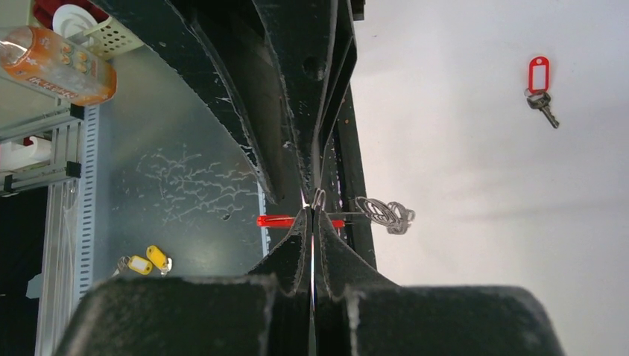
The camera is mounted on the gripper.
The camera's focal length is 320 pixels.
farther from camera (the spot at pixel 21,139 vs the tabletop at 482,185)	The spot at pixel 21,139.
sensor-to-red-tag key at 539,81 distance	41.3 cm.
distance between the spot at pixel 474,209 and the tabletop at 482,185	3.3 cm.
